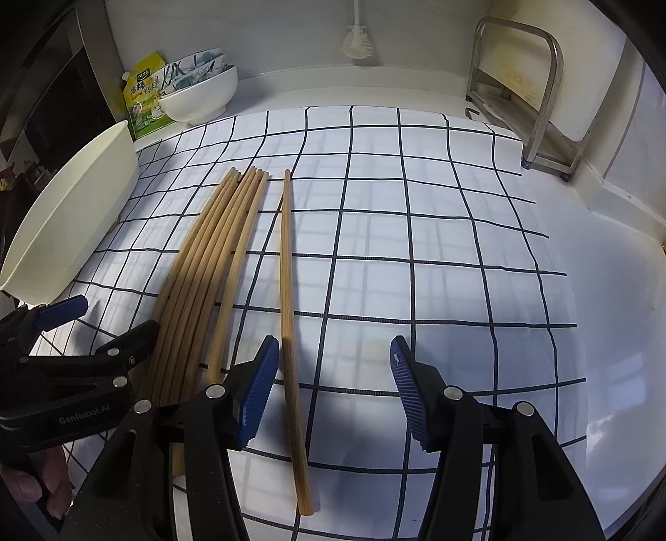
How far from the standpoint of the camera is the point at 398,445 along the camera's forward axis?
0.325ft

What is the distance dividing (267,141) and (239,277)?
168 mm

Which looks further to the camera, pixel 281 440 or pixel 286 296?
pixel 286 296

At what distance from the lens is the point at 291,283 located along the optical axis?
14.7 centimetres

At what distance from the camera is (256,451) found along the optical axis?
10.2 cm

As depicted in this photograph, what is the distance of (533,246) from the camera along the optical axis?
14.6 cm

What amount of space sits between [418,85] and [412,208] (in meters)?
0.318

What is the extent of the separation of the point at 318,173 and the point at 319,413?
177 millimetres

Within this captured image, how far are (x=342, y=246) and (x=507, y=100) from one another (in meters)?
0.423

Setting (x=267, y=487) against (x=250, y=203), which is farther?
(x=250, y=203)

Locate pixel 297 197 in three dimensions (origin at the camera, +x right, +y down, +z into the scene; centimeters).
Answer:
(-2.8, -6.6, 18.6)

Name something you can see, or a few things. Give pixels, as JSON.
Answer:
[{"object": "bent steel rack", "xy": [537, 96]}]

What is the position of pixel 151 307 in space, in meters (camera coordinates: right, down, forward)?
(-0.129, 0.017, 0.147)

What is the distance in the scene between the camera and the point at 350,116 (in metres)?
0.214

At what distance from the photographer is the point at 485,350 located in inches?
4.59

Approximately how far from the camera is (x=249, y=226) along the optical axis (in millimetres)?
172

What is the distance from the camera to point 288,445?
4.06 inches

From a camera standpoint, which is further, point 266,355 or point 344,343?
point 344,343
